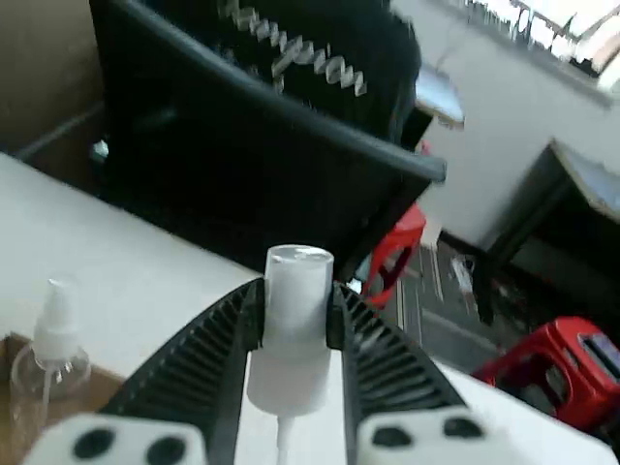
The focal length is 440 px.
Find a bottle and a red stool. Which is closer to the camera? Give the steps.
Bottle: at (50, 370), depth ≈ 25.0 cm
Red stool: at (567, 348), depth ≈ 136.0 cm
Depths: 25.0 < 136.0
Closer: bottle
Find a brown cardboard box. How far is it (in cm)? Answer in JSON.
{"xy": [107, 383], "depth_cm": 32.4}
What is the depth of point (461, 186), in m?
2.274
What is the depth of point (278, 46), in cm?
61.4
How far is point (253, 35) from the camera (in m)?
0.612
